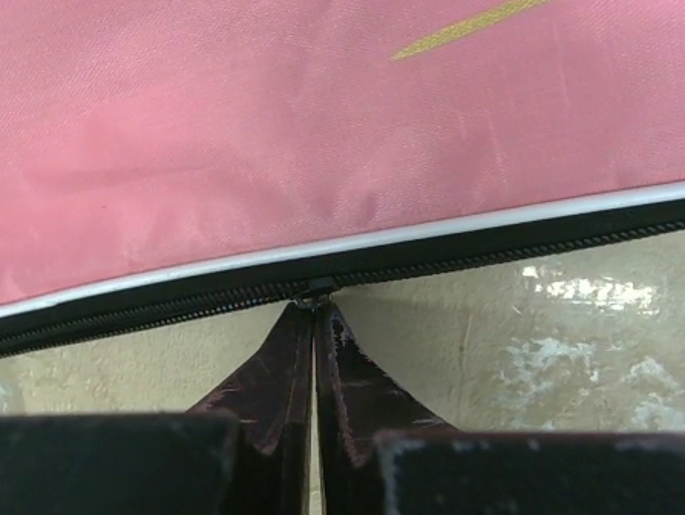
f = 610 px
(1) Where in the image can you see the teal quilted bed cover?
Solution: I don't see a teal quilted bed cover.
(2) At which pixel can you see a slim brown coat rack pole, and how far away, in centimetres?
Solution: I don't see any slim brown coat rack pole in this image.
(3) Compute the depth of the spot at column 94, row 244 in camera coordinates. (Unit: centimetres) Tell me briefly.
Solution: Along the camera's viewing axis, the spot at column 94, row 244 is 15.0 cm out.
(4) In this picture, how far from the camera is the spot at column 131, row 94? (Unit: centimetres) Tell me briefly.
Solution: The camera is separated from the spot at column 131, row 94 by 13.4 cm.
